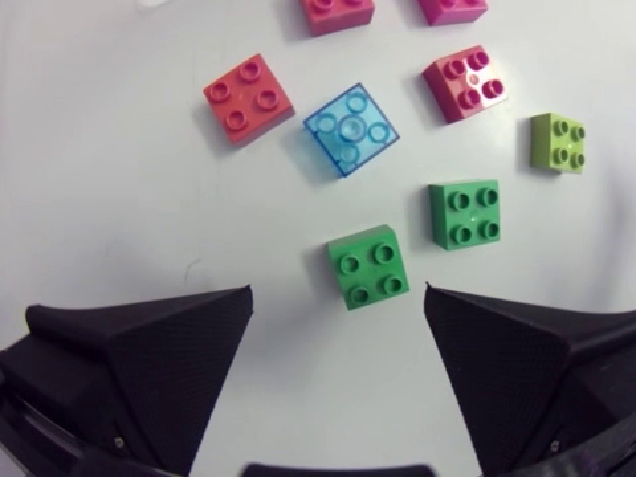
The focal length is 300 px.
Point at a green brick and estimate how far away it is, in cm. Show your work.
Pixel: (370, 266)
Edges: (337, 276), (400, 256)
Size in the image = √((400 − 337)² + (276 − 256)²) = 66 px
True size ≈ 3.0 cm
Depth = focal length × true size ÷ size in the image = 300 × 3.0 ÷ 66 = 13.6 cm
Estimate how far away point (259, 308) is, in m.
0.157
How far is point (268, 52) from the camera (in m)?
0.137
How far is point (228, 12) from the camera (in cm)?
13.1
